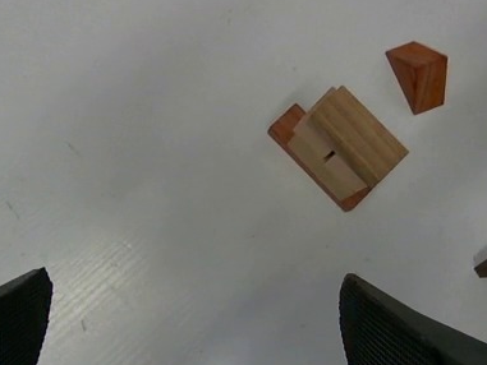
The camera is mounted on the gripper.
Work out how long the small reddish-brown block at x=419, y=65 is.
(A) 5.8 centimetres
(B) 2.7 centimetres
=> A
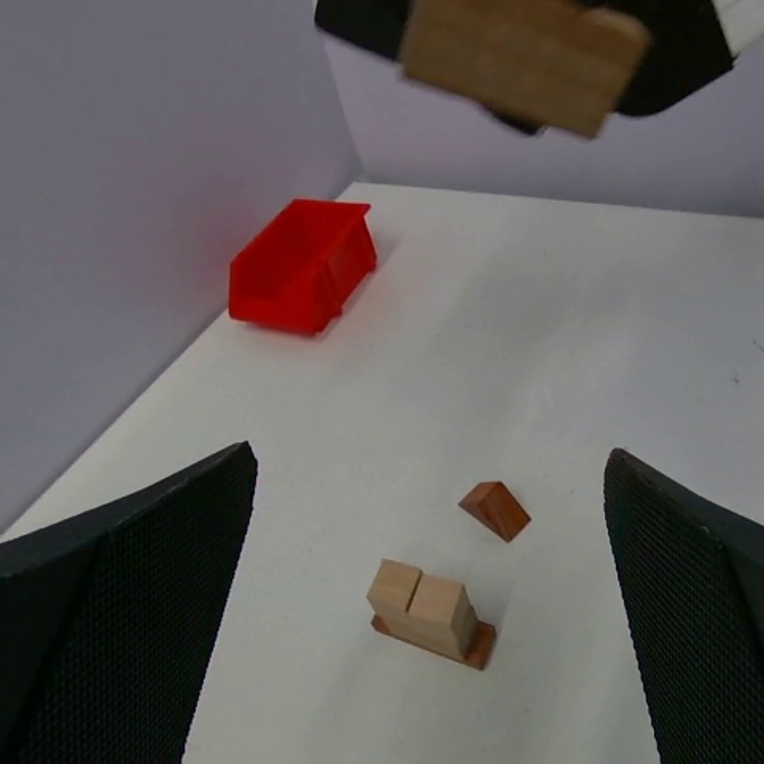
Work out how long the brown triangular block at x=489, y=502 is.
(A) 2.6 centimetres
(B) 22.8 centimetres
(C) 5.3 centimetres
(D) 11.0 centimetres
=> C
